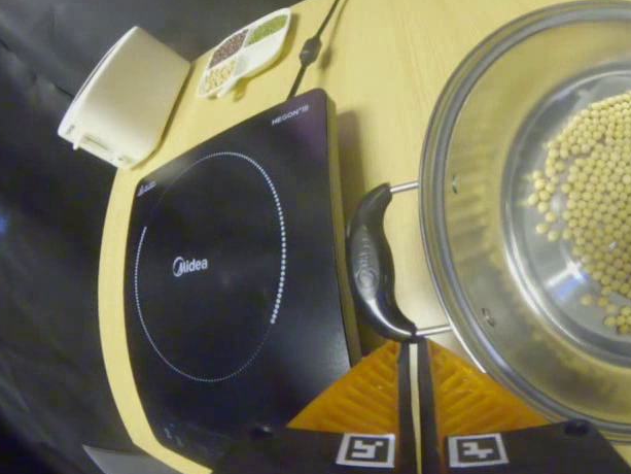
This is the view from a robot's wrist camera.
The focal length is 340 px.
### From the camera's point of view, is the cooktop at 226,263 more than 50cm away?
No.

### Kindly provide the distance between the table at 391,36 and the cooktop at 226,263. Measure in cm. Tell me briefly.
Just about 29.0cm.

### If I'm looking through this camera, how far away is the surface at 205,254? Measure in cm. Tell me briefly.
Estimated at 24.2cm.

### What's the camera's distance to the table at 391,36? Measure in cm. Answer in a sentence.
The depth is 27.7cm.

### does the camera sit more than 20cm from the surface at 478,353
No.

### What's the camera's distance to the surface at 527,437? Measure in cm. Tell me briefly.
Around 5.7cm.

